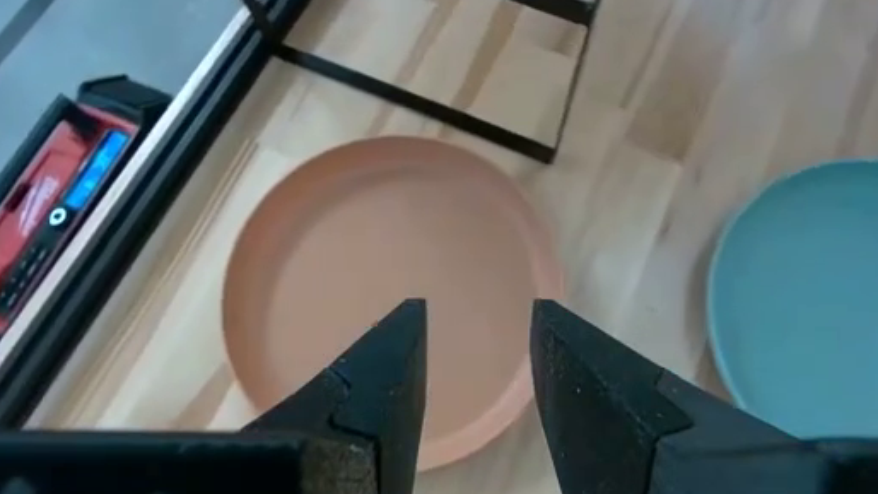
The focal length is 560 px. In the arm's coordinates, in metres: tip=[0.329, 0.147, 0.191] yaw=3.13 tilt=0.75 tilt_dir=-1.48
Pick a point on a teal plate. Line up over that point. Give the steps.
Teal plate: at (844, 298)
Going straight down, the gripper lands at: (491, 407)
Gap right in the picture ≈ 0.194 m
Gap up in the picture ≈ 0.055 m
Picture right, in the arm's axes = (cos(yaw), sin(yaw)) = (cos(3.13), sin(3.13)) = (-1.000, 0.012)
Picture up, in the arm's axes = (-sin(yaw), cos(yaw)) = (-0.012, -1.000)
Move = gap right × picture right + gap up × picture up = 0.194 × (-1.000, 0.012) + 0.055 × (-0.012, -1.000) = (-0.195, -0.053) m
Goal = tip + move = (0.329, 0.147) + (-0.195, -0.053) = (0.134, 0.094) m
Distance to move = √((-0.195)² + (-0.053)²) = 0.202 m
Lined up to begin with (within 0.02 m)? 0.202 ≥ 0.02, so no
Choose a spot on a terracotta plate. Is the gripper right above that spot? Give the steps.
Terracotta plate: at (395, 221)
Going straight down, the gripper lands at: (491, 407)
Gap right in the picture ≈ -0.053 m
Gap up in the picture ≈ 0.106 m
Picture right, in the arm's axes = (cos(yaw), sin(yaw)) = (cos(3.13), sin(3.13)) = (-1.000, 0.012)
Picture up, in the arm's axes = (-sin(yaw), cos(yaw)) = (-0.012, -1.000)
Move = gap right × picture right + gap up × picture up = -0.053 × (-1.000, 0.012) + 0.106 × (-0.012, -1.000) = (0.052, -0.107) m
Goal = tip + move = (0.329, 0.147) + (0.052, -0.107) = (0.381, 0.040) m
Distance to move = √(0.052² + (-0.107)²) = 0.119 m
Lined up (within 0.02 m)? 0.119 ≥ 0.02, so no
